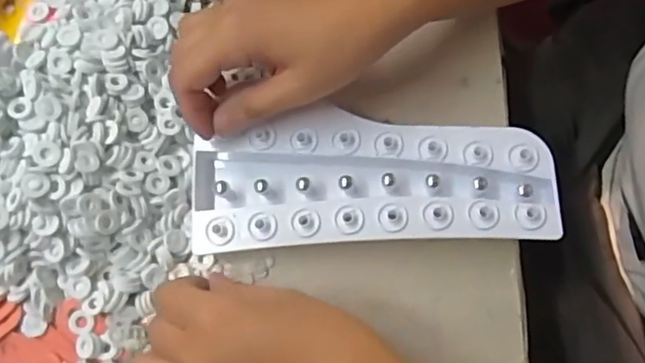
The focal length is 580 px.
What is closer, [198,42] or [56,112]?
[198,42]

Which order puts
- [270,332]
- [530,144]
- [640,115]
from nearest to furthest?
1. [270,332]
2. [530,144]
3. [640,115]

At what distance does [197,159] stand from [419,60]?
0.556ft

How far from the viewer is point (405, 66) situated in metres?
0.415

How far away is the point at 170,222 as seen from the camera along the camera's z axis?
0.395 meters

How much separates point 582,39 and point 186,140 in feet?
1.110

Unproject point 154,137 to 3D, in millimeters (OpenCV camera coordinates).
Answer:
(-115, -30, 400)

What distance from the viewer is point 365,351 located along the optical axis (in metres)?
0.298

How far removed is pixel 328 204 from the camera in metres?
0.370

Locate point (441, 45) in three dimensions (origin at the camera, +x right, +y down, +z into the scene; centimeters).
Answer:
(8.3, -9.5, 40.6)

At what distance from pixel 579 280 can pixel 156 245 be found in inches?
12.03

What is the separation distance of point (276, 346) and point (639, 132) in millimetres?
298

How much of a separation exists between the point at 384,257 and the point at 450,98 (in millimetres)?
120

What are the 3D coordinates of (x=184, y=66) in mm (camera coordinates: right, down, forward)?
(-79, -66, 335)

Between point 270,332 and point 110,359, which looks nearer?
point 270,332

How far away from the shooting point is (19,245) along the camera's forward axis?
370 millimetres

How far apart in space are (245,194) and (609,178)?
286 millimetres

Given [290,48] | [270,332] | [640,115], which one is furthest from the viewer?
[640,115]

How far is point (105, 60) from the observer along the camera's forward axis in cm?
39.2

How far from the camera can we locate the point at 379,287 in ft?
1.280

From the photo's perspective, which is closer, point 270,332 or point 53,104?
point 270,332

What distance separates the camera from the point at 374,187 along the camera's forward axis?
39.2 centimetres

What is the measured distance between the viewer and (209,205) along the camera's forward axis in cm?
38.1
